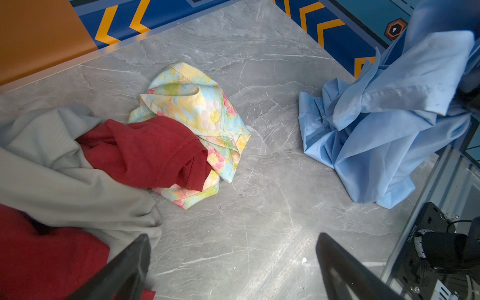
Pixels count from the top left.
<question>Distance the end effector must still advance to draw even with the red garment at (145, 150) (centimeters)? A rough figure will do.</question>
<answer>roughly 13 cm</answer>
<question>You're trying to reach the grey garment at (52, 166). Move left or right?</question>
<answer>left</answer>
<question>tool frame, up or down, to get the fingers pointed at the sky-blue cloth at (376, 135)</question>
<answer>down</answer>
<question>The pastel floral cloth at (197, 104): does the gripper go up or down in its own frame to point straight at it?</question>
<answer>up</answer>
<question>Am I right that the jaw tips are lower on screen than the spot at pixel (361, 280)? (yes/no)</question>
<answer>no</answer>
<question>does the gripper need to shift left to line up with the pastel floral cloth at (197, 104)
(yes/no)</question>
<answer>yes</answer>
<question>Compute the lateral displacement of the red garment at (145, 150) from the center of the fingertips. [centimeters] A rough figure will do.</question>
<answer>11 cm to the left</answer>
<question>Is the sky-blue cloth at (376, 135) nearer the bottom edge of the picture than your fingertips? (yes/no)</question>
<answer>no</answer>
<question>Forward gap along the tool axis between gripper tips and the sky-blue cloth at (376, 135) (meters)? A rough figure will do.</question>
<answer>roughly 0.19 m</answer>
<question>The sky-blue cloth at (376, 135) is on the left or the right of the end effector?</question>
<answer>right</answer>
